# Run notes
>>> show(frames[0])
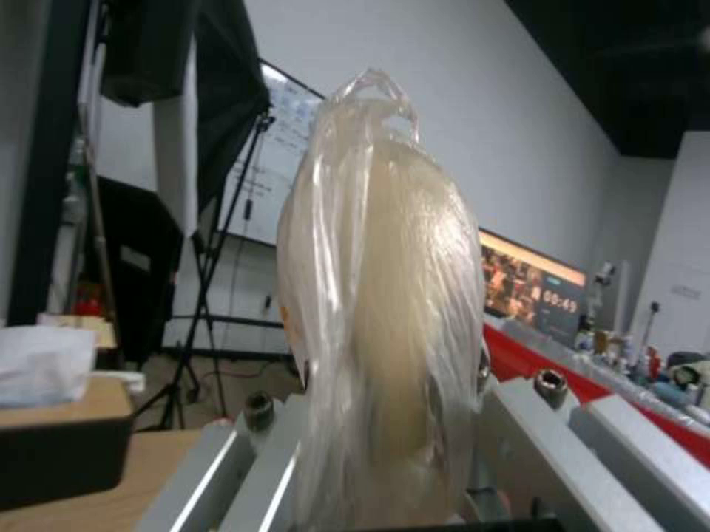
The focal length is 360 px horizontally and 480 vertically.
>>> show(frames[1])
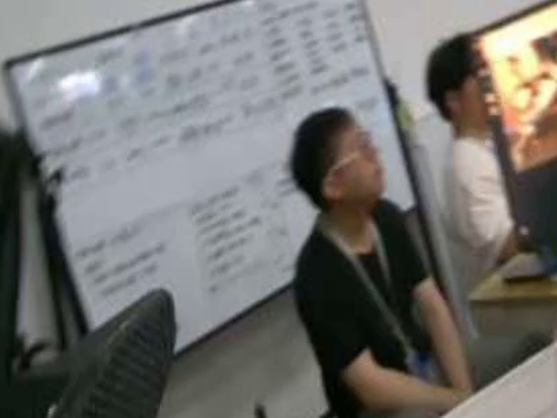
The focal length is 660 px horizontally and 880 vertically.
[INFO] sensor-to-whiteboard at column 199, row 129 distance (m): 2.54
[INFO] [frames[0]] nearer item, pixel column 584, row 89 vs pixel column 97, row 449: pixel column 97, row 449
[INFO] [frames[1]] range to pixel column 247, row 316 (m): 2.71
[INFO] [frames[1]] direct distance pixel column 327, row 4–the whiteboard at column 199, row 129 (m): 0.75
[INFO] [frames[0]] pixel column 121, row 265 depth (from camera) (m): 2.03
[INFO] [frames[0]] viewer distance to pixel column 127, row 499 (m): 0.46
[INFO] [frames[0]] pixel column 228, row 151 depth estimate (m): 1.13
